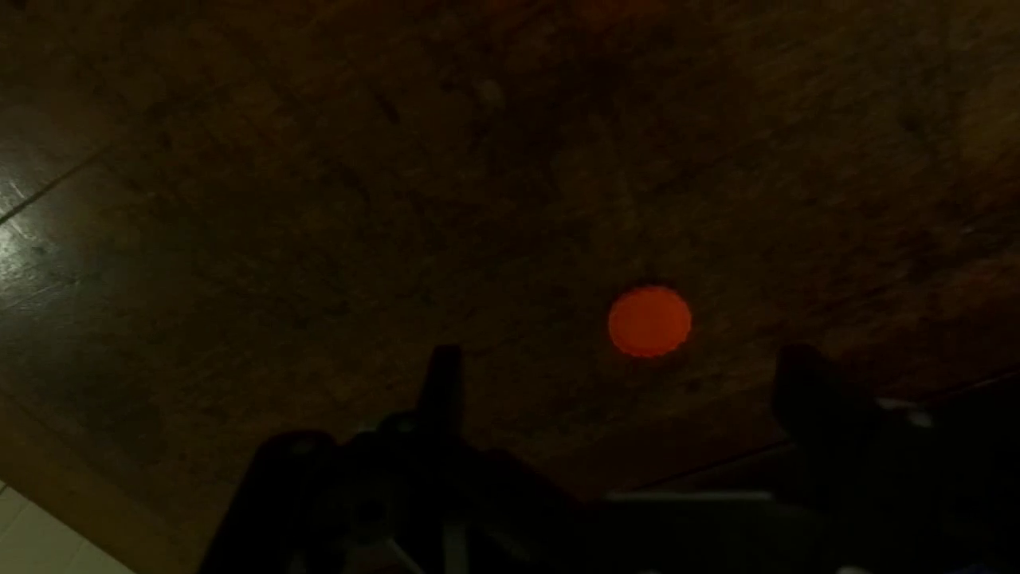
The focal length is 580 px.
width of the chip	32 millimeters
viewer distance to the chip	225 millimeters
